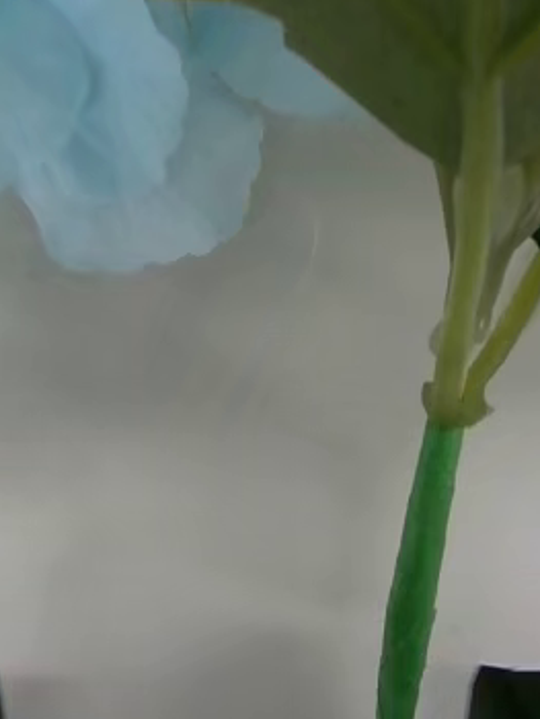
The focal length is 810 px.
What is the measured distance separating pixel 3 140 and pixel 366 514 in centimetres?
7.8

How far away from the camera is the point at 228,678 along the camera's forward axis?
0.127m

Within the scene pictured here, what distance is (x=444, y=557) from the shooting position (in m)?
0.130

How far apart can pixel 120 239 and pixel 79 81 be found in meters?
0.023

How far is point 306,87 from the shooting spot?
0.119m

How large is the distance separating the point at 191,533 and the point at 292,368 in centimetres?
2.9

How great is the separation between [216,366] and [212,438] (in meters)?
0.011

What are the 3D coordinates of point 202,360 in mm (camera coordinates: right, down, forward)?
(-10, 0, 122)

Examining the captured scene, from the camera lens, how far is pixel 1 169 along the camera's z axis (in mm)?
112

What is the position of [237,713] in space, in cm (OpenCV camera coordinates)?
(-0.5, 5.4, 12.8)

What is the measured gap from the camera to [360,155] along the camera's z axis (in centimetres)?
12.2

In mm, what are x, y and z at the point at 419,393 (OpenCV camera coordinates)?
(23, 5, 127)

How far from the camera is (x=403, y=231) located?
124 mm

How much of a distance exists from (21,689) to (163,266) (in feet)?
0.220

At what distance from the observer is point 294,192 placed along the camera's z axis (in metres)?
0.121

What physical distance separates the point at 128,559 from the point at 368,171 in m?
0.069

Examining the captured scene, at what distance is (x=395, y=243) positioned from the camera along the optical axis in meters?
0.124

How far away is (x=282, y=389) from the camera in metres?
0.124
